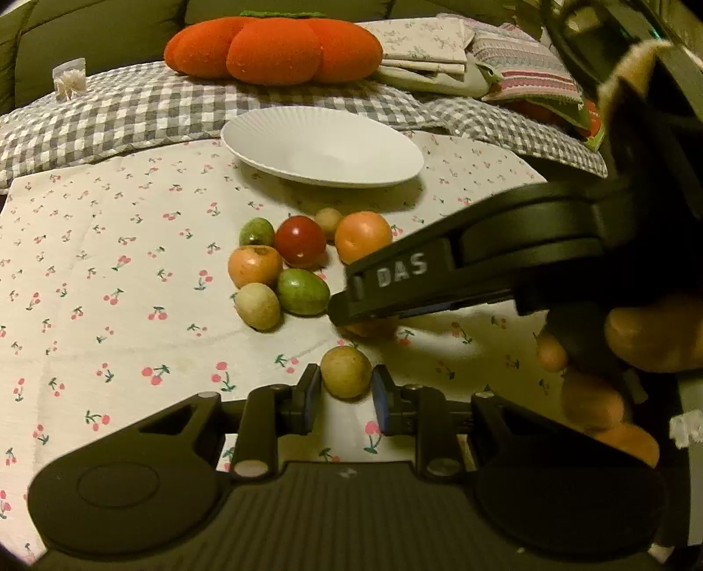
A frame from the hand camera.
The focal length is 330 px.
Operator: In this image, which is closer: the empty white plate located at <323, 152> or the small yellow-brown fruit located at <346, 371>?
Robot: The small yellow-brown fruit
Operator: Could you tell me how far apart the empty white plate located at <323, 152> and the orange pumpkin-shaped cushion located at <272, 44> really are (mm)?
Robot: Roughly 172 mm
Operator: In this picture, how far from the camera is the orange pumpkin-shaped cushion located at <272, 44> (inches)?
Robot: Roughly 12.7 in
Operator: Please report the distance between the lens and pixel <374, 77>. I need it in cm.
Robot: Roughly 56.5 cm
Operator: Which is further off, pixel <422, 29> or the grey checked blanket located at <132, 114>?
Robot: Pixel <422, 29>
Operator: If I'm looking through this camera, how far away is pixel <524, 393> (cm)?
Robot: Roughly 18.6 cm
